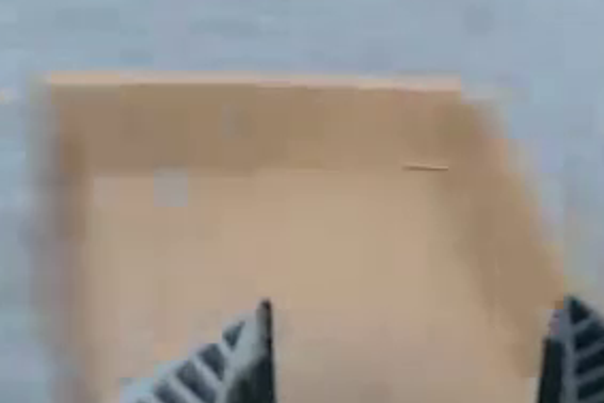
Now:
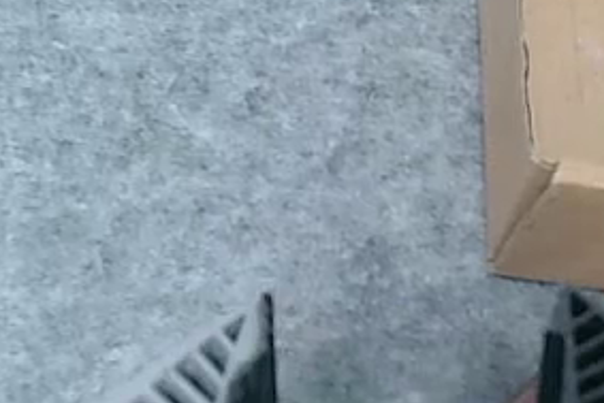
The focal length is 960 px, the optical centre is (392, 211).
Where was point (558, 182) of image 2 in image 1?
out of view
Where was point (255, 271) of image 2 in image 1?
out of view
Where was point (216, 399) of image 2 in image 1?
on the gripper
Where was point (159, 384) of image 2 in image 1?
on the gripper
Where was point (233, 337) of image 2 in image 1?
on the gripper
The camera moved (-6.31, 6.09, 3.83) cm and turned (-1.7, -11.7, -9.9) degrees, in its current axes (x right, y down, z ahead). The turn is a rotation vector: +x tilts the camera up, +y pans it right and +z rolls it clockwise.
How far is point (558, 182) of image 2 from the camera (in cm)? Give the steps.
Match in image 1: out of view, so can't triangulate
Depth by eye ~ 17.9 cm
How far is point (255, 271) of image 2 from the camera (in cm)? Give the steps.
Match in image 1: out of view, so can't triangulate
Depth by eye ~ 20.2 cm
